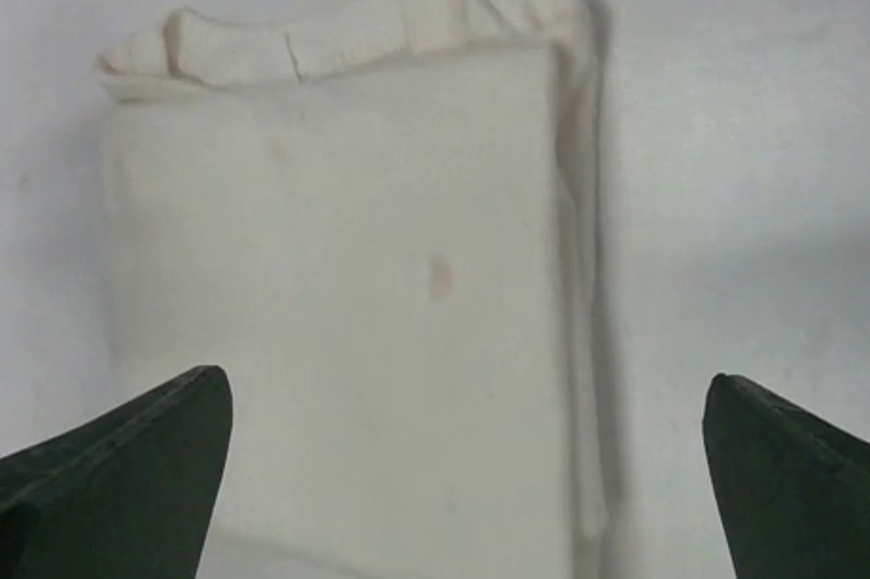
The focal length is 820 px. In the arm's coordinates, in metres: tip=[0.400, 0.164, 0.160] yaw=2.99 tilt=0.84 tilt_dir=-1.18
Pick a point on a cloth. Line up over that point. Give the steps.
Cloth: at (350, 182)
Where the gripper would land: (698, 268)
Error right in the picture ≈ -0.149 m
Error up in the picture ≈ 0.026 m
Picture right, in the arm's axes = (cos(yaw), sin(yaw)) = (cos(2.99), sin(2.99)) = (-0.989, 0.151)
Picture up, in the arm's axes = (-sin(yaw), cos(yaw)) = (-0.151, -0.989)
Move = error right × picture right + error up × picture up = -0.149 × (-0.989, 0.151) + 0.026 × (-0.151, -0.989) = (0.143, -0.048) m
New position = tip + move = (0.400, 0.164) + (0.143, -0.048) = (0.543, 0.116) m
Distance to move = √(0.143² + (-0.048)²) = 0.151 m
Lined up to begin with (within 0.02 m)? 0.151 ≥ 0.02, so no
